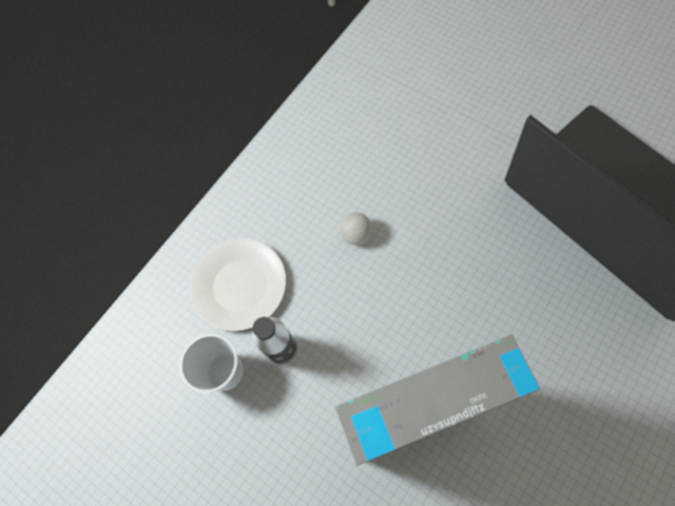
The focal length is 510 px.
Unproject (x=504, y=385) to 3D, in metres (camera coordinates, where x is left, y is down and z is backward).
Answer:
(-0.164, 0.130, -0.499)

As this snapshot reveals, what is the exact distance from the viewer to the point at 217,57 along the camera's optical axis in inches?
88.64

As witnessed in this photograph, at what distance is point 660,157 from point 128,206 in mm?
1783

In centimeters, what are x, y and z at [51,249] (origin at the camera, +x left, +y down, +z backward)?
(110.1, -1.4, -196.0)

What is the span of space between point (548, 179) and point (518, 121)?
8.82 inches

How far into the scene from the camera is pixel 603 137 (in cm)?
91.7

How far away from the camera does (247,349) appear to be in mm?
830

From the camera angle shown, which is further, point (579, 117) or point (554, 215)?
point (579, 117)

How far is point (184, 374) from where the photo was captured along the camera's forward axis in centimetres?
73.2

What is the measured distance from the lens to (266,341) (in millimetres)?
695

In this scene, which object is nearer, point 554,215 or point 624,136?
point 554,215

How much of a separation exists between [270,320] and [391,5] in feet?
2.480

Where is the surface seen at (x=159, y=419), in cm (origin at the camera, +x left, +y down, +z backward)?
(27.8, 26.0, -79.8)

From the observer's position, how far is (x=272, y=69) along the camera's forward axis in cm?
220.9

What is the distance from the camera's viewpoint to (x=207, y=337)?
75.3cm

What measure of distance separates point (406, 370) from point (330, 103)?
52.8 centimetres

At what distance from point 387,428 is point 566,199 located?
485 millimetres

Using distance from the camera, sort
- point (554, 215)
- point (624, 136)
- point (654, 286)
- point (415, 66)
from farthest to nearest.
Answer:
point (415, 66), point (624, 136), point (554, 215), point (654, 286)

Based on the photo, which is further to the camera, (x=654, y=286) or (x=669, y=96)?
(x=669, y=96)

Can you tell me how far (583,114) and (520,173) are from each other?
0.224m

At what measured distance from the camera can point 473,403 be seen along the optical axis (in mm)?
495

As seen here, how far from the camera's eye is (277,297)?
2.756 ft

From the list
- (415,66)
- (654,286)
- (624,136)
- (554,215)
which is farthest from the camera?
(415,66)
